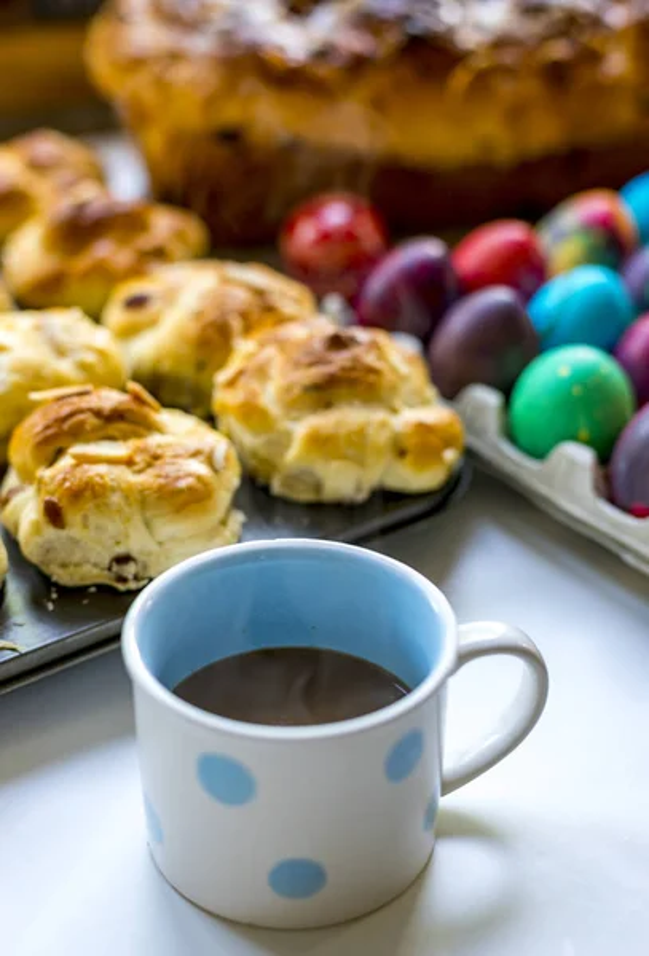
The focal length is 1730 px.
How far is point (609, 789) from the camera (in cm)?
51.5
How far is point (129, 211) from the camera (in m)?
0.76
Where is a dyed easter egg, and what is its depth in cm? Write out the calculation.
Location: (570, 402)
Edges: (509, 421), (630, 383)
Size in pixels = √((630 − 509)² + (421 − 383)²) = 127 px
Real size ≈ 4.6 cm
Depth = focal length × real size ÷ size in pixels = 1730 × 4.6 ÷ 127 = 62.7 cm
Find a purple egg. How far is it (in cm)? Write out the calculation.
Location: (482, 341)
Edges: (436, 384), (523, 306)
Size in pixels = √((523 − 436)² + (384 − 306)²) = 117 px
Real size ≈ 4.4 cm
Depth = focal length × real size ÷ size in pixels = 1730 × 4.4 ÷ 117 = 65.1 cm
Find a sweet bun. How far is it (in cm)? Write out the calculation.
Location: (335, 415)
Edges: (217, 383), (460, 446)
Size in pixels = √((460 − 217)² + (446 − 383)²) = 251 px
Real size ≈ 8.8 cm
Depth = focal length × real size ÷ size in pixels = 1730 × 8.8 ÷ 251 = 60.7 cm
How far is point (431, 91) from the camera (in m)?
0.78
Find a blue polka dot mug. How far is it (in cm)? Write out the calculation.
Location: (305, 776)
Edges: (238, 920), (369, 553)
Size in pixels = √((369 − 238)² + (920 − 553)²) = 390 px
Real size ≈ 10.5 cm
Depth = focal length × real size ÷ size in pixels = 1730 × 10.5 ÷ 390 = 46.6 cm
